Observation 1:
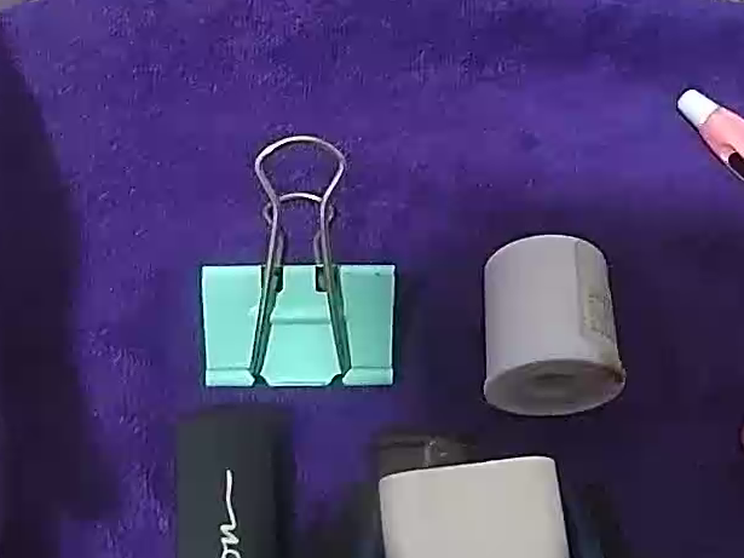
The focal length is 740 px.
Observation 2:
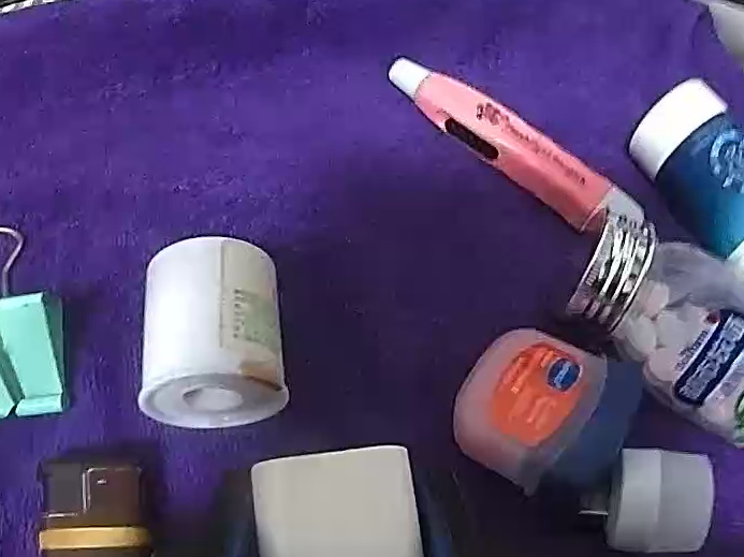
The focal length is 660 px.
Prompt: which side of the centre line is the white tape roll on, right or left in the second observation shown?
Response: left

